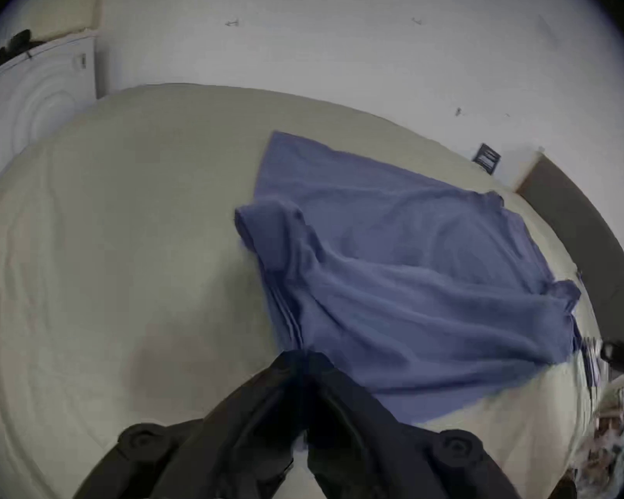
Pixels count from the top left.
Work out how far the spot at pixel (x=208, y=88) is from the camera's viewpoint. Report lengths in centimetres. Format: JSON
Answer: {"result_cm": 61.5}
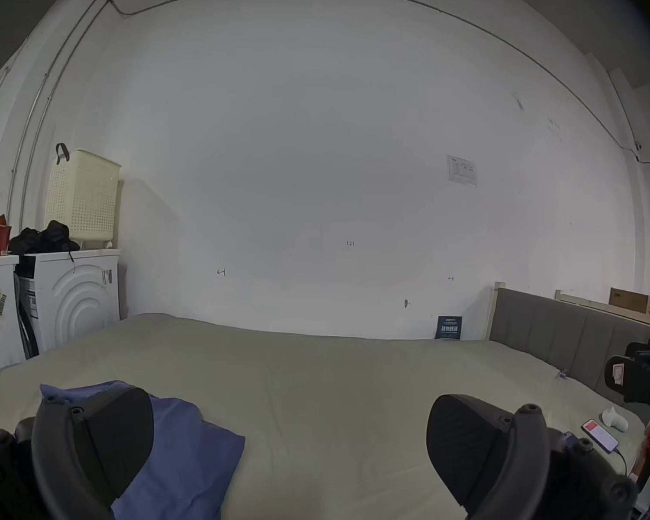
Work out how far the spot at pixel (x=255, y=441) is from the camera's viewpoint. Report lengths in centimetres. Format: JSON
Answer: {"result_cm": 40.4}
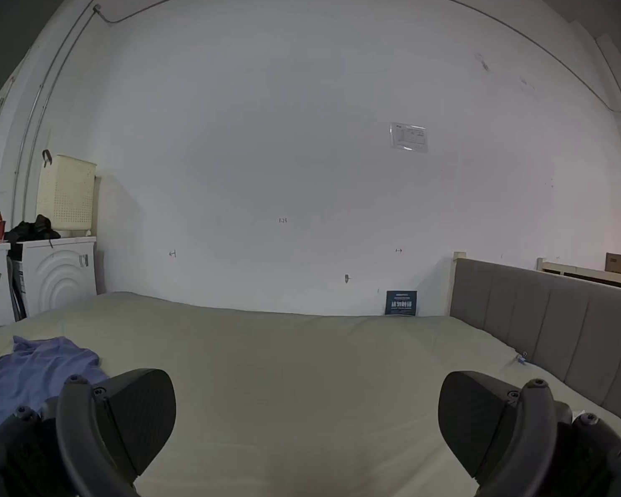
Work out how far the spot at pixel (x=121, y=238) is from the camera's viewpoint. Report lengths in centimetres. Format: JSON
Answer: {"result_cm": 119.7}
